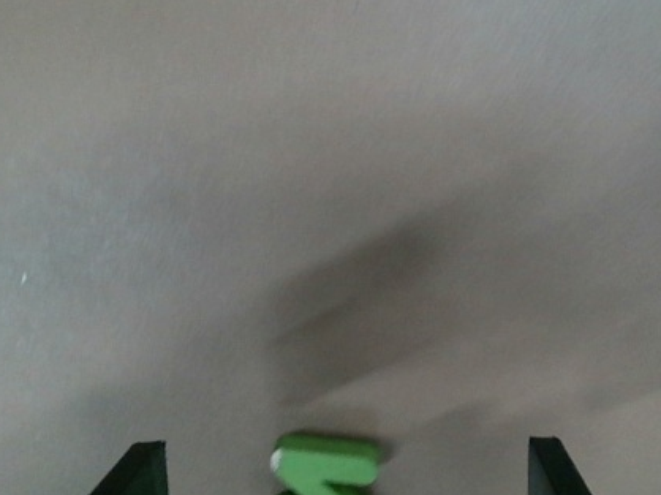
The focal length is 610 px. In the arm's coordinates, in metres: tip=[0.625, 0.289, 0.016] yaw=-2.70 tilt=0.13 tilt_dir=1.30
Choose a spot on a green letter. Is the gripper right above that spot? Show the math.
Green letter: pixel (326, 491)
Spot straight below the gripper: (356, 413)
Error right in the picture ≈ -0.008 m
Error up in the picture ≈ -0.022 m
Picture right, in the arm's axes = (cos(yaw), sin(yaw)) = (cos(-2.70), sin(-2.70)) = (-0.904, -0.427)
Picture up, in the arm's axes = (-sin(yaw), cos(yaw)) = (0.427, -0.904)
Move = error right × picture right + error up × picture up = -0.008 × (-0.904, -0.427) + (-0.022) × (0.427, -0.904) = (-0.002, 0.023) m
New position = tip + move = (0.625, 0.289) + (-0.002, 0.023) = (0.623, 0.312) m
Length of the move = √((-0.002)² + 0.023²) = 0.023 m
Lined up (within 0.02 m)? 0.023 ≥ 0.02, so no
